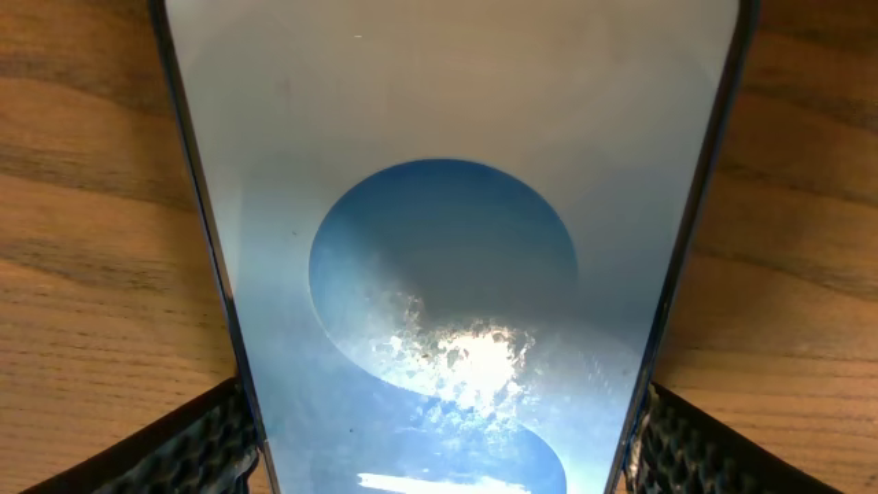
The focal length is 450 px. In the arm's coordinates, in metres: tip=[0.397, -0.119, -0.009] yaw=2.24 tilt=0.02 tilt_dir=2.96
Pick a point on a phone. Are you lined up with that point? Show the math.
Phone: at (439, 205)
Spot straight below the gripper: (437, 405)
Error right in the picture ≈ -0.001 m
Error up in the picture ≈ 0.048 m
Picture right, in the arm's axes = (cos(yaw), sin(yaw)) = (cos(2.24), sin(2.24)) = (-0.620, 0.784)
Picture up, in the arm's axes = (-sin(yaw), cos(yaw)) = (-0.784, -0.620)
Move = error right * picture right + error up * picture up = -0.001 * (-0.620, 0.784) + 0.048 * (-0.784, -0.620) = (-0.037, -0.031) m
Target = tip + move = (0.397, -0.119) + (-0.037, -0.031) = (0.360, -0.150) m
Distance to move = sqrt((-0.037)^2 + (-0.031)^2) = 0.048 m
Lined up (within 0.02 m)? 0.048 >= 0.02, so no
